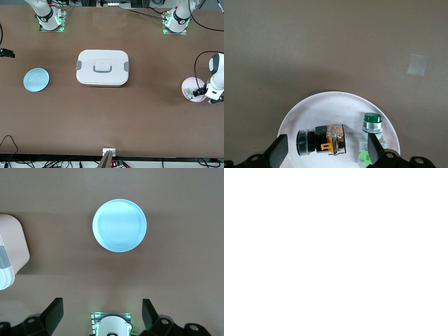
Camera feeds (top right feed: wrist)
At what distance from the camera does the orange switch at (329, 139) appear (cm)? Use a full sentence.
The orange switch at (329, 139) has a depth from the camera of 18.5 centimeters.
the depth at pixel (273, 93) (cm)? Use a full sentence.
Pixel (273, 93) appears at a camera distance of 22.5 centimeters.
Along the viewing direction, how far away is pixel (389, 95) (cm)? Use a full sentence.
Along the camera's viewing axis, pixel (389, 95) is 20.5 centimeters out.
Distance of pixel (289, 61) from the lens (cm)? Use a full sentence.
The camera is separated from pixel (289, 61) by 21.9 centimeters.
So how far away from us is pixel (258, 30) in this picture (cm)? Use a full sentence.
The camera depth at pixel (258, 30) is 22.2 centimeters.
